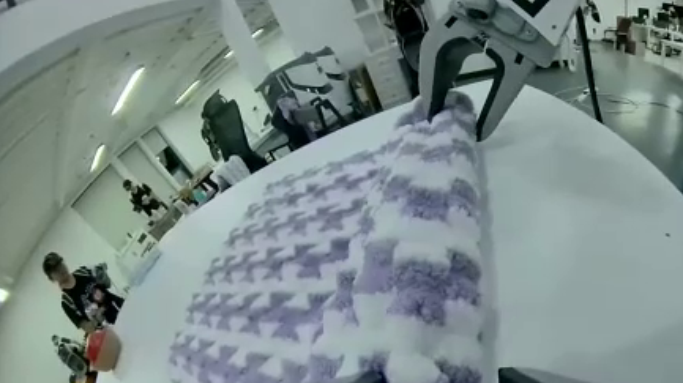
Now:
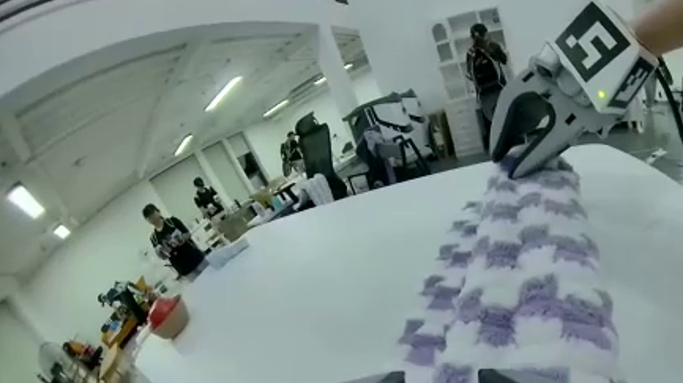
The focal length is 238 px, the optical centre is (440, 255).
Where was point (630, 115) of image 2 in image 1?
[561, 54]
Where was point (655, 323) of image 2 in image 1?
[516, 280]
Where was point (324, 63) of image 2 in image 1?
[229, 35]
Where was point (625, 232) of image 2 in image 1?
[501, 170]
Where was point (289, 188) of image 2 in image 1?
[208, 177]
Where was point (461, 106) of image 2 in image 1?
[382, 57]
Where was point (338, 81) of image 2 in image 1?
[246, 51]
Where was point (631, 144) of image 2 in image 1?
[562, 82]
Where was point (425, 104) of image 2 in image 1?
[344, 61]
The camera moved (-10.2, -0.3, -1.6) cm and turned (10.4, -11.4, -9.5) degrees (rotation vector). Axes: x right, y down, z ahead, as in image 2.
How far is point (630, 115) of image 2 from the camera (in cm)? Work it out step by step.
In image 1: (561, 54)
Lens distortion: too large to triangulate
Estimated depth ≈ 315.1 cm
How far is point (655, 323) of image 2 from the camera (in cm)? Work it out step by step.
In image 1: (516, 280)
Lens distortion: too large to triangulate
Estimated depth ≈ 15.3 cm
